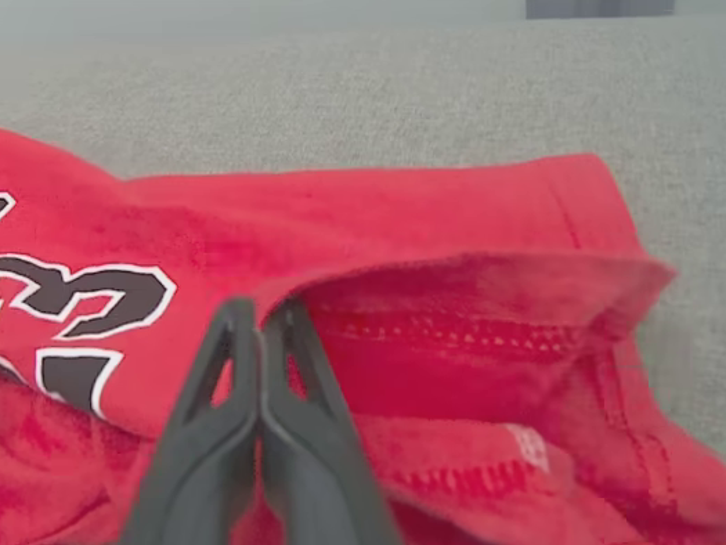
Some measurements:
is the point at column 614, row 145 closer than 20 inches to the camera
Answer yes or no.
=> Yes.
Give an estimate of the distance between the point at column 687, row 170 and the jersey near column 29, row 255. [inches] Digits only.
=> 8.7
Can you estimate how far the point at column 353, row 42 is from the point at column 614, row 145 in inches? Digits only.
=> 6.0
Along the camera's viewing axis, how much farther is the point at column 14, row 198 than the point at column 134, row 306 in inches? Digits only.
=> 1.6
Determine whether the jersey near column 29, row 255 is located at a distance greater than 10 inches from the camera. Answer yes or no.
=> No.
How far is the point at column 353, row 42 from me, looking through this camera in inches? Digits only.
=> 13.7
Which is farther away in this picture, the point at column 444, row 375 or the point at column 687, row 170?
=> point at column 687, row 170
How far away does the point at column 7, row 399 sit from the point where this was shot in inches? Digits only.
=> 7.7
